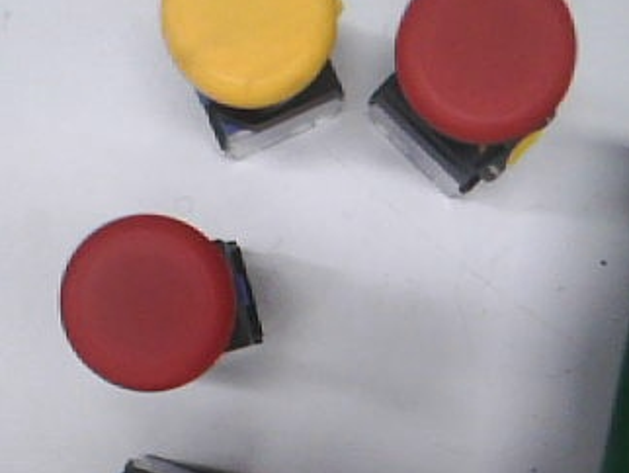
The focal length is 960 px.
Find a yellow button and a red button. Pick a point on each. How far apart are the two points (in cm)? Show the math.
Yellow button: at (252, 12), depth ≈ 20.5 cm
Red button: at (487, 34), depth ≈ 20.2 cm
Gap across the image ≈ 5.0 cm
Depth gap = 20.5 − 20.2 = 0.3 cm
Distance = √(gap across the image² + depth gap²) = √(5.0² + 0.3²) = 5.0 cm
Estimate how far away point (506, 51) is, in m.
0.202
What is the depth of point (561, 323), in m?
0.278
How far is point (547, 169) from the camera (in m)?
0.277
